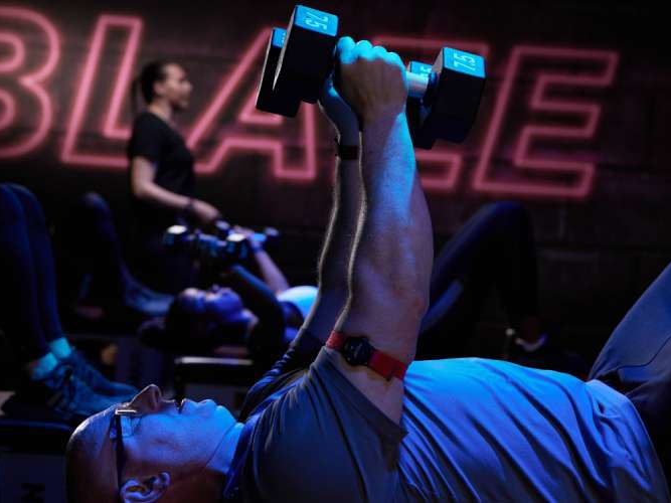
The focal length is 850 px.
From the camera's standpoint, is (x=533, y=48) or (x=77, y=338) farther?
(x=533, y=48)

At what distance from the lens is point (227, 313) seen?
2.91 m

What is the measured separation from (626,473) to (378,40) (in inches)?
144

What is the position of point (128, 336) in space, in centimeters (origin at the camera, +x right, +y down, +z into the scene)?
(-81, 33, 335)

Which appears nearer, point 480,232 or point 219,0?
point 480,232

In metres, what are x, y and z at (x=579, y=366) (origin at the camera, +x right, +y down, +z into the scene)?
(0.78, 0.37, 2.72)

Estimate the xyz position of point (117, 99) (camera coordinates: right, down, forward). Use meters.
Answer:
(-1.16, -0.81, 4.58)

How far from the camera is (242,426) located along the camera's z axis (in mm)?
1288

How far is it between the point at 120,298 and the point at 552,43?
2.65 m

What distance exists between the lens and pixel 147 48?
457 cm

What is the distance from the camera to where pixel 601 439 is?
124cm

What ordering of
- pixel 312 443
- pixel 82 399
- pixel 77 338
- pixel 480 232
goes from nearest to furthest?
pixel 312 443, pixel 82 399, pixel 480 232, pixel 77 338

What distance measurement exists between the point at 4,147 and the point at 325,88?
143 inches

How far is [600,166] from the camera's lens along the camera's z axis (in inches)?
179

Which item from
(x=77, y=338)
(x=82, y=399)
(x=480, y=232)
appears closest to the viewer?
(x=82, y=399)

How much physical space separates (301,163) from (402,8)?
985 millimetres

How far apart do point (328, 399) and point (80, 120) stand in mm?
3828

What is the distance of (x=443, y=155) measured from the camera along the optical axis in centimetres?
455

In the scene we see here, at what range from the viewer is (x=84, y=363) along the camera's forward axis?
2.07m

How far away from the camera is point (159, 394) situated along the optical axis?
4.30ft

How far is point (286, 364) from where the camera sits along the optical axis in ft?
4.76

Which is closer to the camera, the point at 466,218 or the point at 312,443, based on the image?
the point at 312,443

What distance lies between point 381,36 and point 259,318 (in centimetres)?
242
